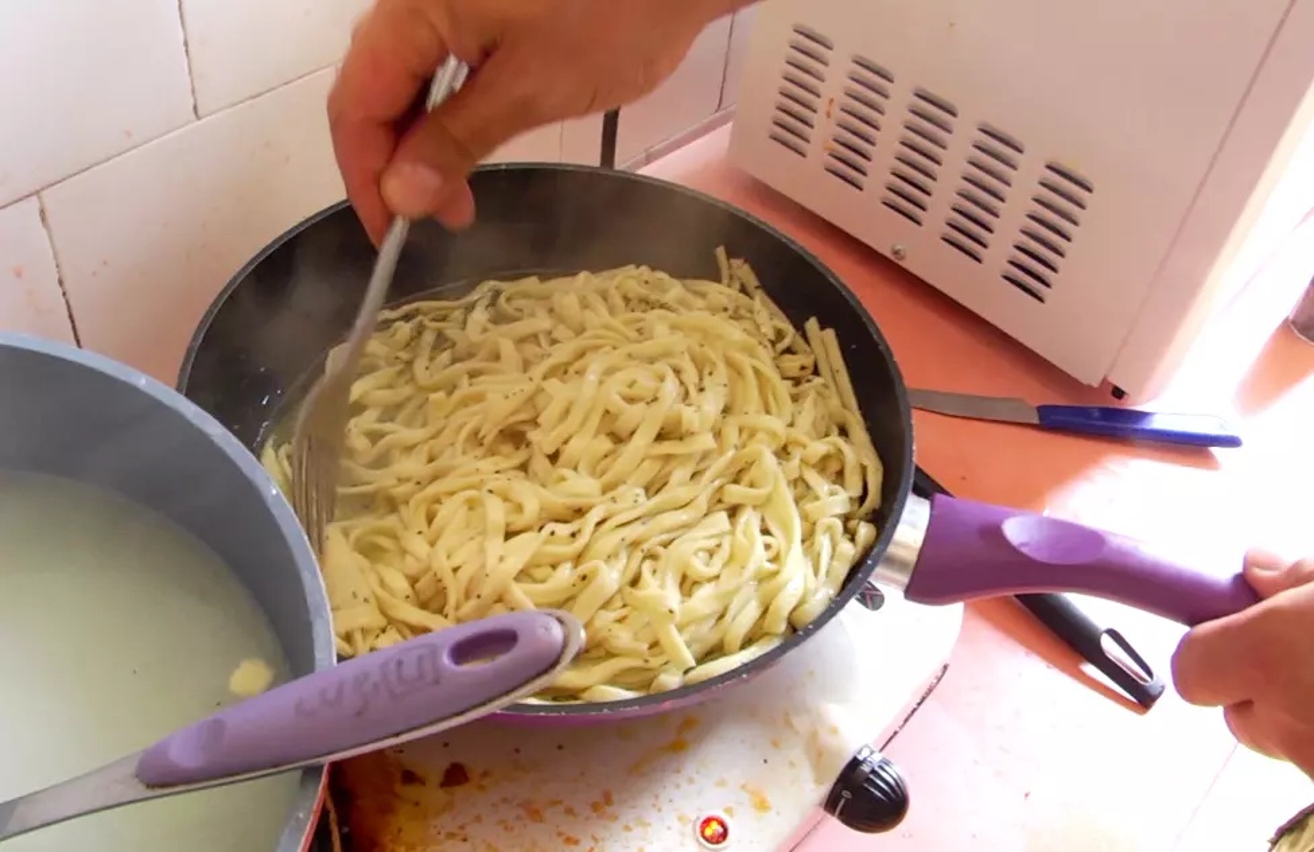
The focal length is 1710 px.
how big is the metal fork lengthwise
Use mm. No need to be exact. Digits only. 182
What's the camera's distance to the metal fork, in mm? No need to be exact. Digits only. 603
